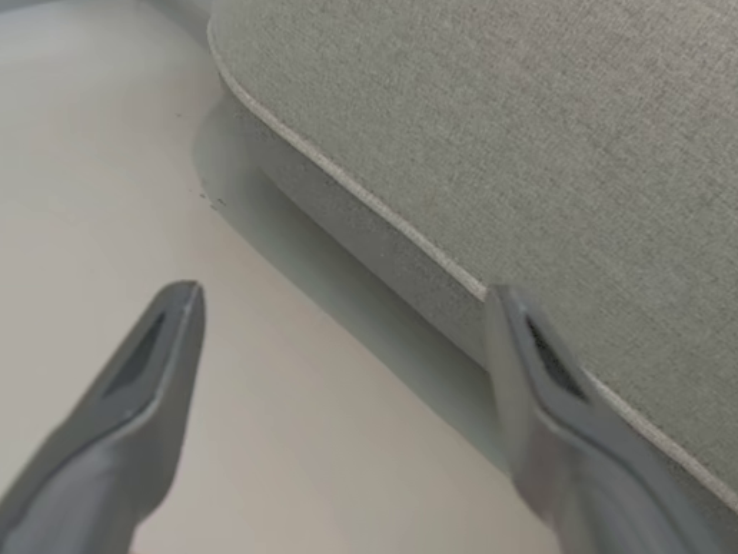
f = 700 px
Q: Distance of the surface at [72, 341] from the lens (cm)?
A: Around 39.6 centimetres.
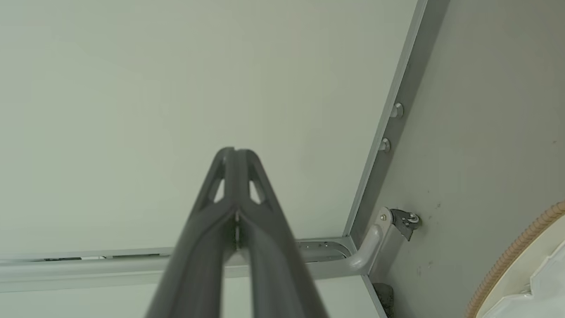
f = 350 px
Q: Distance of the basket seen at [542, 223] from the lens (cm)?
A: Around 38.4 centimetres.
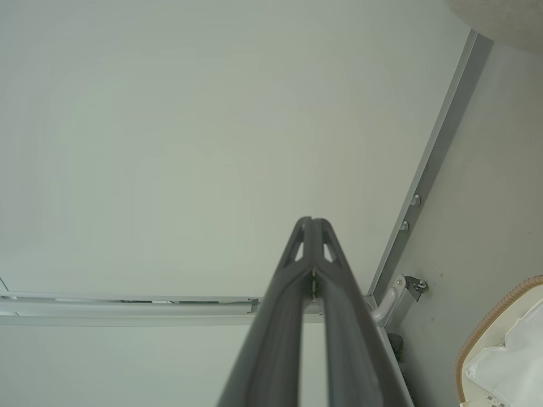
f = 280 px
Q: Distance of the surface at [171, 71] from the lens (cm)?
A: Around 57.3 centimetres.
